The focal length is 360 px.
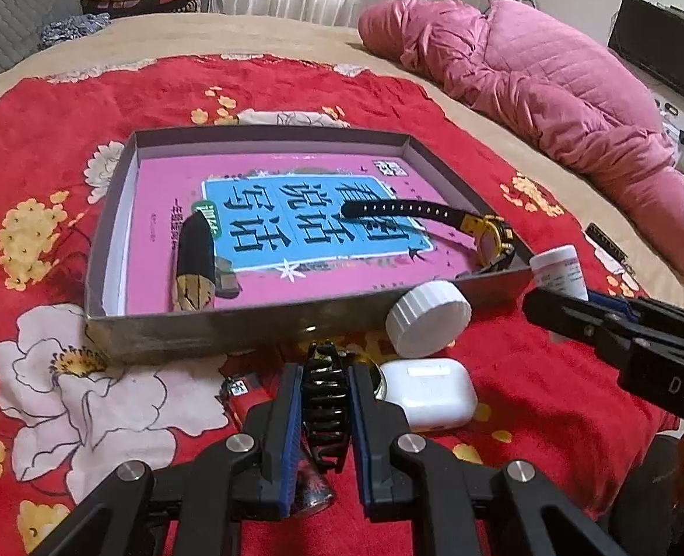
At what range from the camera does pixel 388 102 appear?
0.547 meters

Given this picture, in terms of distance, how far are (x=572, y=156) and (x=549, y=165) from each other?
3.75 inches

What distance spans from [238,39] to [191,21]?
1.494 feet

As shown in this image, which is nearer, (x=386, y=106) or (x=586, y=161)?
(x=386, y=106)

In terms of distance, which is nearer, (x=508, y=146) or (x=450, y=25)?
(x=508, y=146)

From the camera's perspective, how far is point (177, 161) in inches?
11.56

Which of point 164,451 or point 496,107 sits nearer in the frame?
point 164,451

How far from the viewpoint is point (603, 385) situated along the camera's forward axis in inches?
8.55

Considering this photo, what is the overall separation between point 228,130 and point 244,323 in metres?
0.226

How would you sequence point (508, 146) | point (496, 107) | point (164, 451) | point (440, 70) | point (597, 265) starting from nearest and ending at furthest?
point (164, 451) < point (597, 265) < point (508, 146) < point (496, 107) < point (440, 70)

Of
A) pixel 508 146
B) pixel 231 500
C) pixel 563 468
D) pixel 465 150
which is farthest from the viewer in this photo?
pixel 508 146

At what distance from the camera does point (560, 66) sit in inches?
28.62

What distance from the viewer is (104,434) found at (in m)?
0.114

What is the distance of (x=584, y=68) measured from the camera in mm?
702

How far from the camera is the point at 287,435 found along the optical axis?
0.269 ft

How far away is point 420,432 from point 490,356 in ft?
0.271

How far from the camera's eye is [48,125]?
0.298 metres

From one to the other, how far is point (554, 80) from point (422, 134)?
0.613m

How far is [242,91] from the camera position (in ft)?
1.391

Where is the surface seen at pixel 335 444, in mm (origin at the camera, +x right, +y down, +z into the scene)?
(-2, 53, 105)

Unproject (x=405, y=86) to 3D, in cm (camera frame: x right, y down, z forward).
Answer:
(13.3, -38.9, 64.8)

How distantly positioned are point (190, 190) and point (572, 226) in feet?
1.502

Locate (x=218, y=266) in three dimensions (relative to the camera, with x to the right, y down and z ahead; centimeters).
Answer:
(-7.8, -0.7, 21.6)
